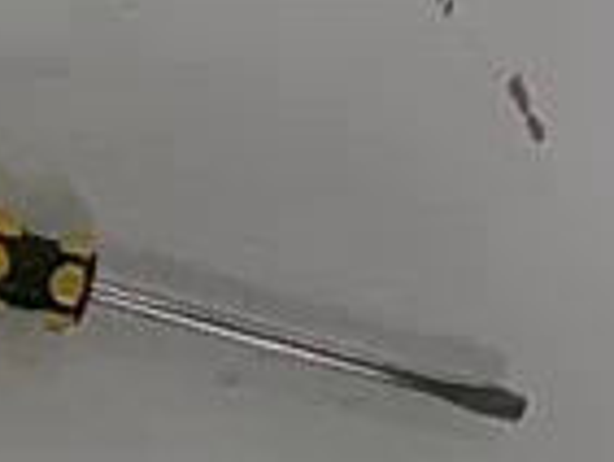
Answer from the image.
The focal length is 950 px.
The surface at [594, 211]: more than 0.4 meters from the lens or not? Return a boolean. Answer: false
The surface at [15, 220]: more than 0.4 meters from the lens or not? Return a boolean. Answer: false
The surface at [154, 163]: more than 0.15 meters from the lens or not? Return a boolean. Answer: true
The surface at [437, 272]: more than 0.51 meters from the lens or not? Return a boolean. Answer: false
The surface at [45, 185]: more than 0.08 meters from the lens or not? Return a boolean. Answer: true
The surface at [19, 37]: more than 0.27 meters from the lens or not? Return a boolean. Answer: false
